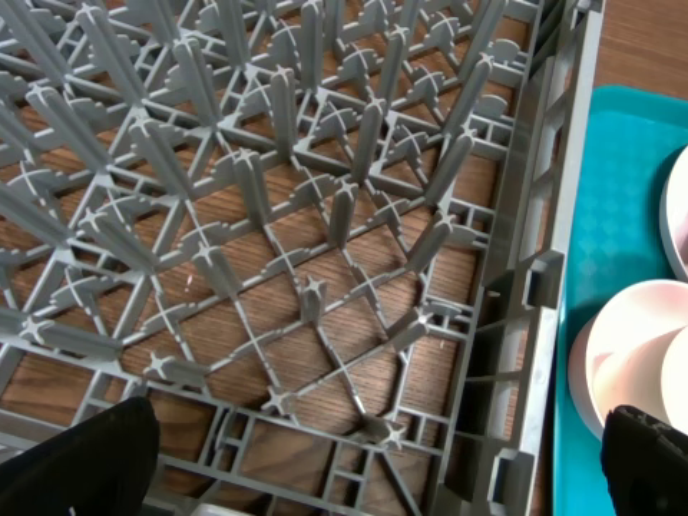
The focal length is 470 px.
what depth is the rack located at x=283, y=215 at
[A] 60.8 centimetres
[B] 31.6 centimetres
B

Looking at this photo, what's the depth of point x=668, y=359?
[A] 32.1 centimetres
[B] 46.8 centimetres
[C] 15.1 centimetres
[D] 22.0 centimetres
D

I want to know how far point x=429, y=144 is from the camera.
[A] 20.5 centimetres
[B] 32.9 centimetres
B

What's the depth to point x=199, y=456?
[A] 15.8 centimetres
[B] 26.9 centimetres
B

What's the distance from my viewpoint to point x=46, y=450?
[A] 7.2 centimetres
[B] 3.3 centimetres
A

